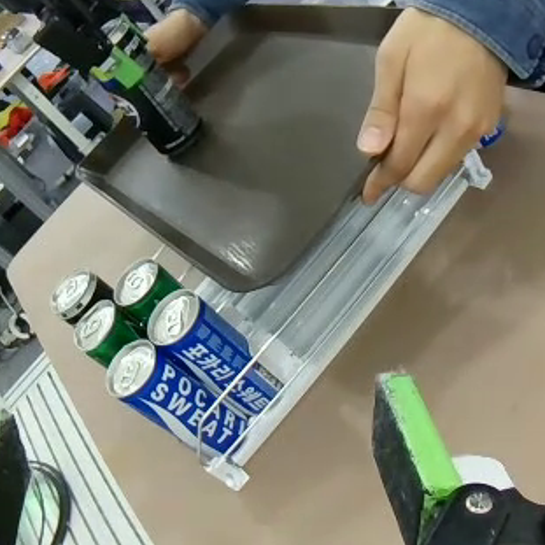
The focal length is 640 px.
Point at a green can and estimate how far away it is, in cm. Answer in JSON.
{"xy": [104, 332], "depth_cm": 54.6}
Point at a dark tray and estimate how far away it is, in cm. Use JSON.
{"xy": [283, 83], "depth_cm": 61.4}
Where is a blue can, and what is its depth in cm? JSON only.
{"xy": [146, 381], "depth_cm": 48.0}
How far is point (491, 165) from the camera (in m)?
0.604
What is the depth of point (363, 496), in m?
0.465
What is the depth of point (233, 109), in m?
0.639
